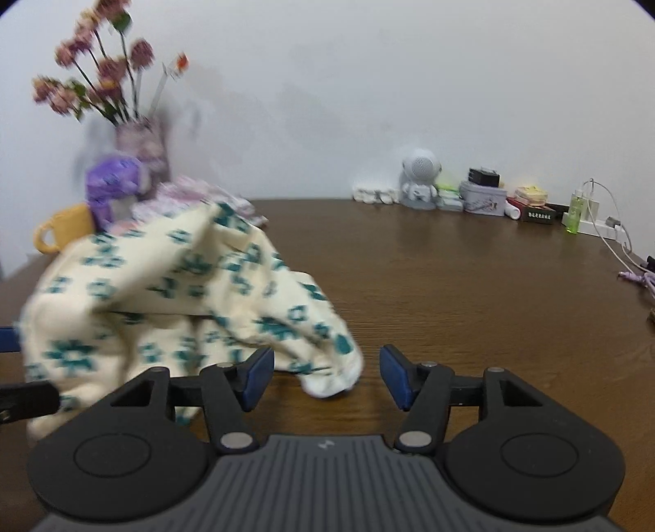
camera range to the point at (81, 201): 78cm
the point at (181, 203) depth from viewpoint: 47cm
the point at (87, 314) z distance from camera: 13cm
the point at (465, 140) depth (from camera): 63cm
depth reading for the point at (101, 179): 50cm
